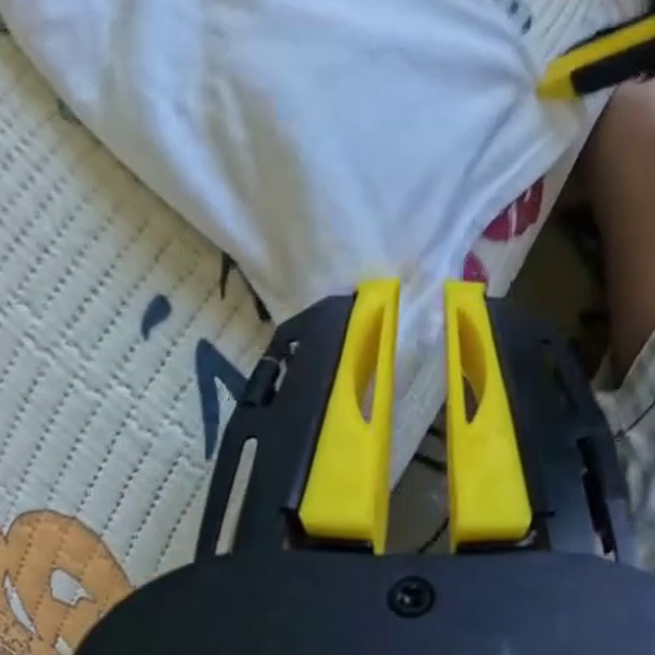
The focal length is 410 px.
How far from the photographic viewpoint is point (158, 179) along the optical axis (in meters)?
0.18

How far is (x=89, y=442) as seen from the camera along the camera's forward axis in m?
0.18

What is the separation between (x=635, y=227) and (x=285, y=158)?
13.98 inches

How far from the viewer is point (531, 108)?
26.4 cm

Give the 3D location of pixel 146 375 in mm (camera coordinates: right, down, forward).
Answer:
(-85, 23, 188)

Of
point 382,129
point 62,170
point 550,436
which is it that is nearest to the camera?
point 550,436

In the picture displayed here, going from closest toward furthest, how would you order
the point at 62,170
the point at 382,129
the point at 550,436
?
1. the point at 550,436
2. the point at 62,170
3. the point at 382,129

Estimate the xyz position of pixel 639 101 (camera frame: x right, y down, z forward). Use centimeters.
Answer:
(33.5, -24.6, 31.6)

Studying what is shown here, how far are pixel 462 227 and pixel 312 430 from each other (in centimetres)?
19.9

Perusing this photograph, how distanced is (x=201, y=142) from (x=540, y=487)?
0.20 meters

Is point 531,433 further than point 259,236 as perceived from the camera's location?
No

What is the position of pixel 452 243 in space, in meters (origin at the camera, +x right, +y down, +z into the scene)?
(0.075, -0.050, 0.237)

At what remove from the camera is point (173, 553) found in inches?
7.46

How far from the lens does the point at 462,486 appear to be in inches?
2.65

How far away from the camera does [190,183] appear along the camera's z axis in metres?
0.19

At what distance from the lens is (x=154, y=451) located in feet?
0.62

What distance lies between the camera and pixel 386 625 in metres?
0.05

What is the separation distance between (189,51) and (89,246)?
11.0 cm

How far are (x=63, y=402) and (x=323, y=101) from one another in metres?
0.20

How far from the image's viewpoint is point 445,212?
23.5 centimetres

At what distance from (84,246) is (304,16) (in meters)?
0.18

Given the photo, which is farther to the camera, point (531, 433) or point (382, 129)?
point (382, 129)
